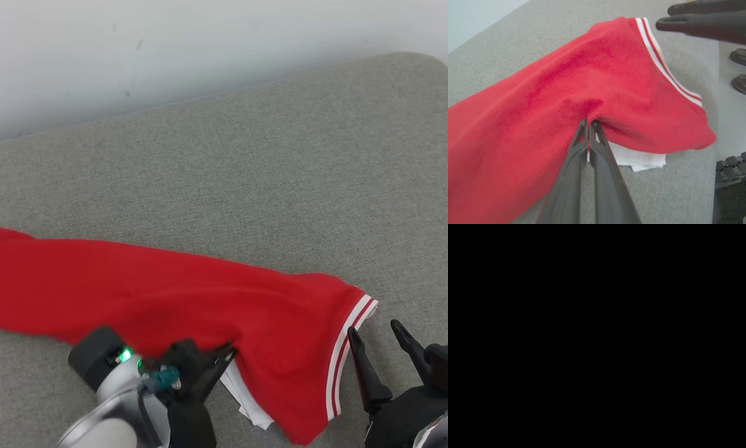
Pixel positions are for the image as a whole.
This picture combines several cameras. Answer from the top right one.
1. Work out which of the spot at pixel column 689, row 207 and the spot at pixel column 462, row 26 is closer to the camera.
the spot at pixel column 689, row 207
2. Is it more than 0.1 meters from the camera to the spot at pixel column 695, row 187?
yes
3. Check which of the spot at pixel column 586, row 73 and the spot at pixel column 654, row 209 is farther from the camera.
the spot at pixel column 586, row 73
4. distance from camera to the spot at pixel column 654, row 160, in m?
0.152 meters
